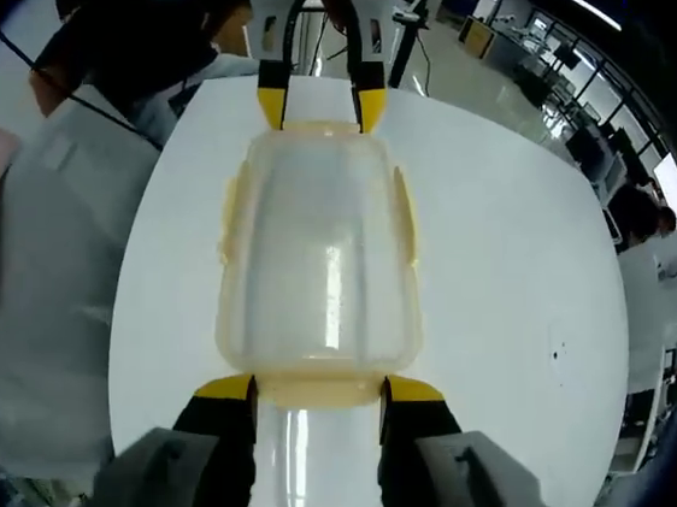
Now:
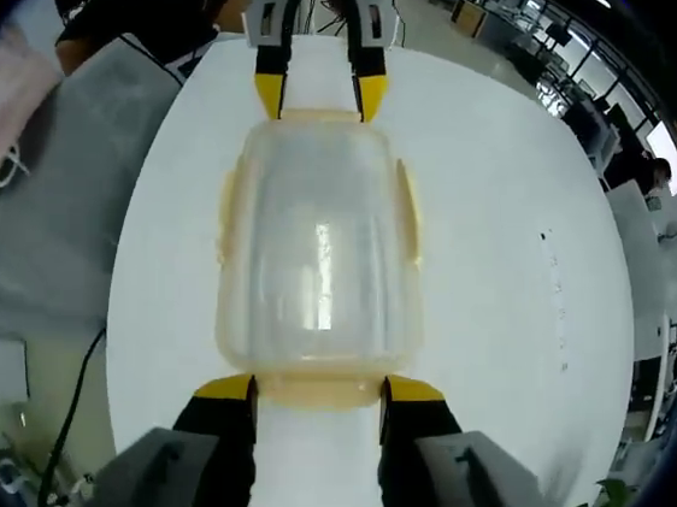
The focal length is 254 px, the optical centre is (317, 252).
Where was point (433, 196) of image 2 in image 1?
[455, 349]
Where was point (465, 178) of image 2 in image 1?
[493, 312]
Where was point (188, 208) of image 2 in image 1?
[177, 369]
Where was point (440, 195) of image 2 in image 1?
[463, 345]
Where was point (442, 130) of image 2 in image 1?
[476, 242]
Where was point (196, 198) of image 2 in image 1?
[184, 356]
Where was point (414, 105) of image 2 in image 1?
[448, 203]
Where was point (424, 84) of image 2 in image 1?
[457, 163]
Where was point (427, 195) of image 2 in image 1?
[449, 349]
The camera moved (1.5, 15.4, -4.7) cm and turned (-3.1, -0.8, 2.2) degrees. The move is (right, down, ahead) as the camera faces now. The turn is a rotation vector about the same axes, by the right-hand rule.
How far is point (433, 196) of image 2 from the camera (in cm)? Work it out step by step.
In image 1: (455, 349)
Lens distortion: too large to triangulate
Estimated depth ≈ 28.0 cm
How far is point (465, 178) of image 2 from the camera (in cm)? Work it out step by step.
In image 1: (493, 312)
Lens distortion: too large to triangulate
Estimated depth ≈ 29.7 cm
